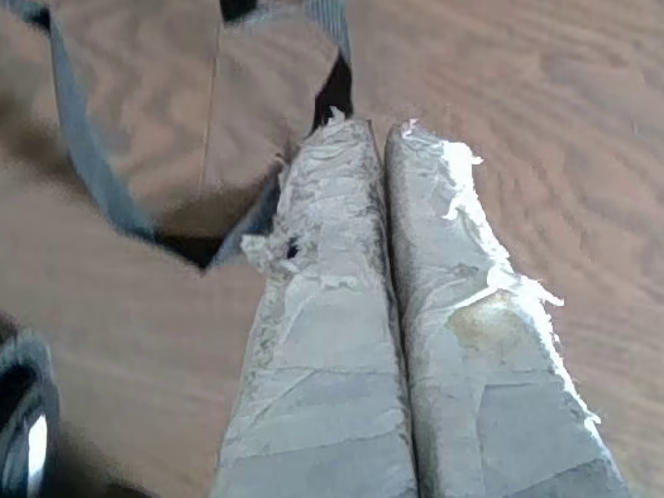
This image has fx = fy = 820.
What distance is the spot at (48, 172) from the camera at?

486 millimeters.

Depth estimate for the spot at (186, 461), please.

540 millimeters.

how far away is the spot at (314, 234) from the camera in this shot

102 millimeters.

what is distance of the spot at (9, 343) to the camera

452 millimeters.

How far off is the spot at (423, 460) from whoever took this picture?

80 millimeters.

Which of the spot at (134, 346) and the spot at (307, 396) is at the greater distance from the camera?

The spot at (134, 346).

